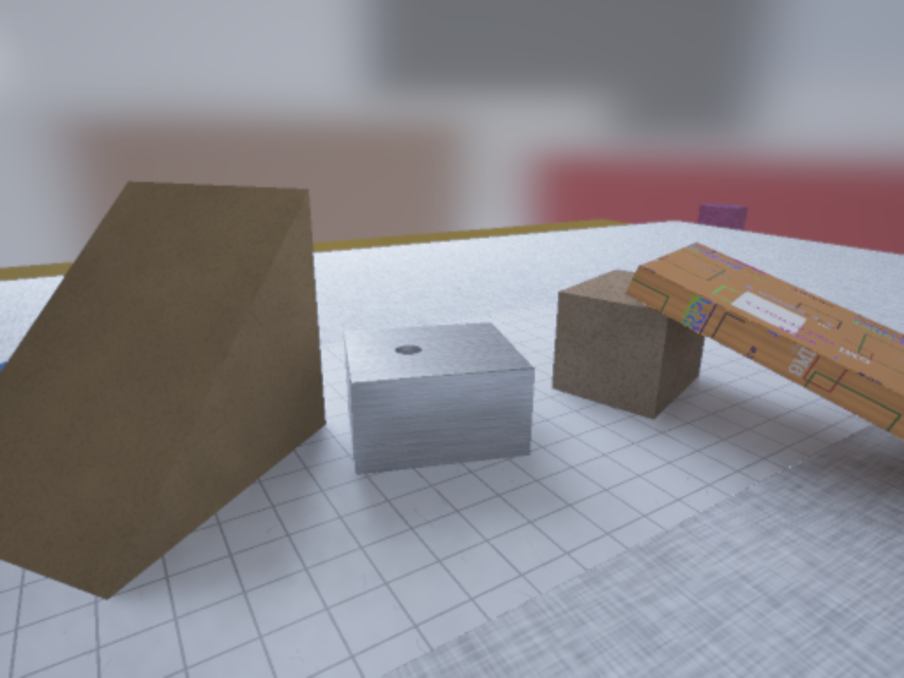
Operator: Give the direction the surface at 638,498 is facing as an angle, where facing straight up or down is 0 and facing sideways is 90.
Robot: About 0 deg
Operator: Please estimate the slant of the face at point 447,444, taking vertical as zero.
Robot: About 0 deg
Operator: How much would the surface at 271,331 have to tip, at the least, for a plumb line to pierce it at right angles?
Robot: About 90 deg
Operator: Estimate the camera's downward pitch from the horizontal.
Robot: About 19 deg
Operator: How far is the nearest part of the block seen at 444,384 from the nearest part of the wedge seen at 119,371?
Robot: About 1.1 cm
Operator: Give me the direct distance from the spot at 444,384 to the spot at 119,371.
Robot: About 12.7 cm
